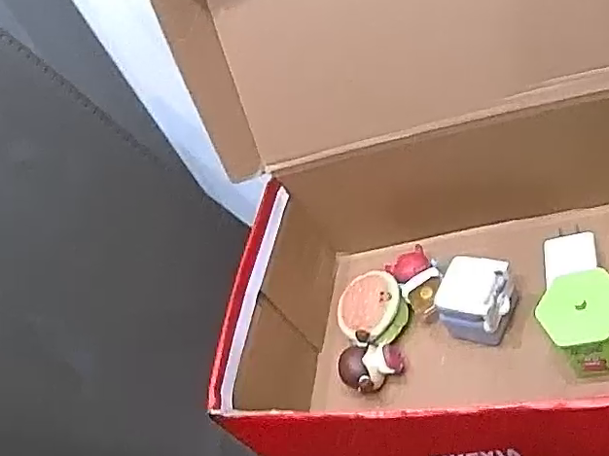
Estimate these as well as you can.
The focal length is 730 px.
To slide the white-and-blue cube at 476,298 toward the centre of the photo, which side of it should you push on, left or right?
Right.

Which way, left or right, should you tell someone standing in front of the camera and facing it to turn so the white plug is straight ahead?
Left.

In a horizontally flipped, selfie-style version of this photo, is the white plug on the left or right?
Left.

If this photo were mirrored by mistake, on which side of the burger toy would the green hexagonal block at 583,317 appear, right or left?
Left.

If you read the photo like a line of English text, does the green hexagonal block at 583,317 come after or before the middle?
After.

